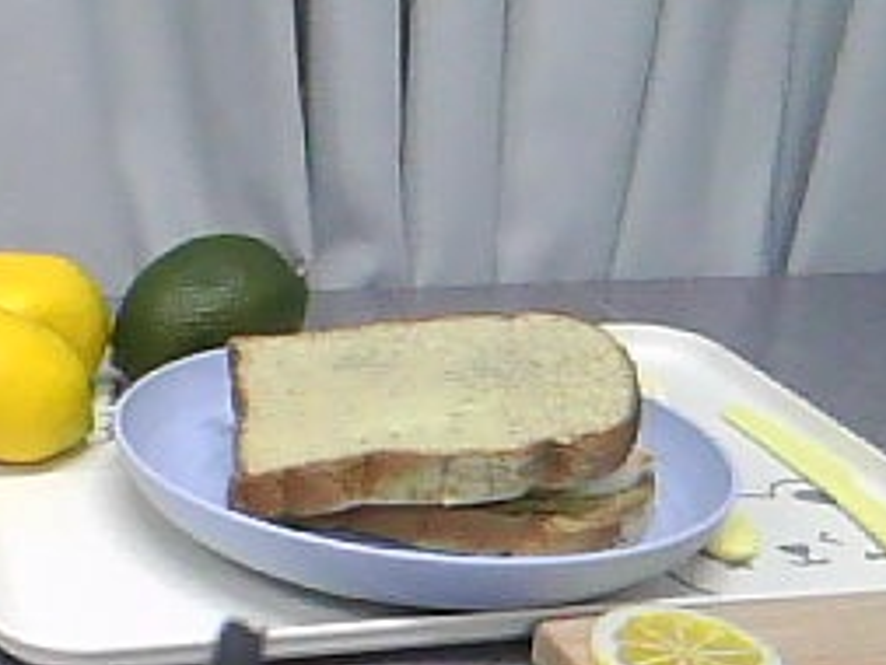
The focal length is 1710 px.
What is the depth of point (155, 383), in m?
0.66
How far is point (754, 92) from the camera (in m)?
0.92
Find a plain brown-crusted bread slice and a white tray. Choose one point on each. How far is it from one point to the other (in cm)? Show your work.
Plain brown-crusted bread slice: pixel (478, 407), depth: about 58.8 cm
White tray: pixel (89, 582), depth: about 58.1 cm
Gap in the image plane: about 14.6 cm
Depth gap = 58.8 - 58.1 = 0.7 cm
Distance = sqrt(gap in the image plane^2 + depth gap^2) = sqrt(14.6^2 + 0.7^2) = 14.6 cm
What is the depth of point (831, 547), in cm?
63.6
